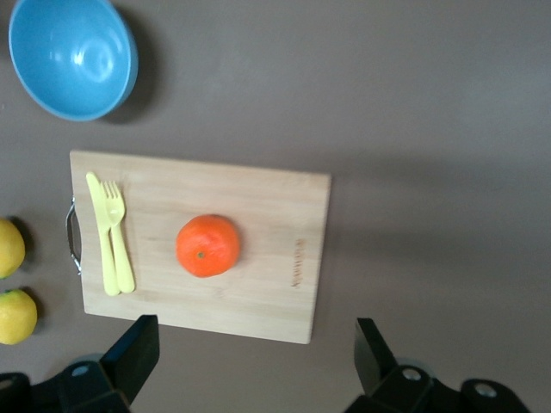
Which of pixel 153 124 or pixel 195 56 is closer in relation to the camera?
pixel 195 56

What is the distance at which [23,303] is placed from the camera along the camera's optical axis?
477mm

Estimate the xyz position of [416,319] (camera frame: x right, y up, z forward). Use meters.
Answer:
(0.188, -0.149, 0.451)

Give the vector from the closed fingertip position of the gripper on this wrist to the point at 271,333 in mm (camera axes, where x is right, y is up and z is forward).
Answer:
(1, -110, 301)

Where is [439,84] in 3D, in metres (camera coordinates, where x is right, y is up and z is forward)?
(0.182, 0.141, 0.373)

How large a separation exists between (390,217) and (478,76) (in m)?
0.185

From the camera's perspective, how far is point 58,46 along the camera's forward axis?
0.377m

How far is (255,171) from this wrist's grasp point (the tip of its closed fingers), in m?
0.267

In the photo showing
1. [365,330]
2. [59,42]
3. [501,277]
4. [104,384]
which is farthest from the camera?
[501,277]

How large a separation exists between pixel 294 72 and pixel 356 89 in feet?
0.245

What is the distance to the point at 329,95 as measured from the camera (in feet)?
1.269

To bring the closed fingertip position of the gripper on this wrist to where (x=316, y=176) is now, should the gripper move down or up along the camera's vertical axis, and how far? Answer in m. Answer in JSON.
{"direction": "up", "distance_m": 0.102}

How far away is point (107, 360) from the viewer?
0.116 metres

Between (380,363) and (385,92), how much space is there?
33.7cm

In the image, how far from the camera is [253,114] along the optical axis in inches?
15.72

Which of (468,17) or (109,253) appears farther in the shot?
(109,253)

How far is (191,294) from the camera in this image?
461 mm

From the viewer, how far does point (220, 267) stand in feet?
1.287

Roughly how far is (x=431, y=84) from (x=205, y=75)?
26.1 centimetres

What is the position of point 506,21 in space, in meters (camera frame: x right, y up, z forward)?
(0.242, 0.200, 0.352)

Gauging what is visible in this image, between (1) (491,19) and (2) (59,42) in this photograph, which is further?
(2) (59,42)

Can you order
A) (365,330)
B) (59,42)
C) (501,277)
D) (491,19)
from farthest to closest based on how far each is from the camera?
(501,277) → (59,42) → (491,19) → (365,330)

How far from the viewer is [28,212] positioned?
0.462 metres

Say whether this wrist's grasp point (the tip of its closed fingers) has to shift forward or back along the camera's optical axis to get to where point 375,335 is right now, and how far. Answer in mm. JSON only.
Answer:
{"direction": "back", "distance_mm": 32}

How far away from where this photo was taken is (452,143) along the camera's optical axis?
38.8cm

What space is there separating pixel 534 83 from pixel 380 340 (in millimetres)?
387

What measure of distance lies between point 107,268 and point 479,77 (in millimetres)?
520
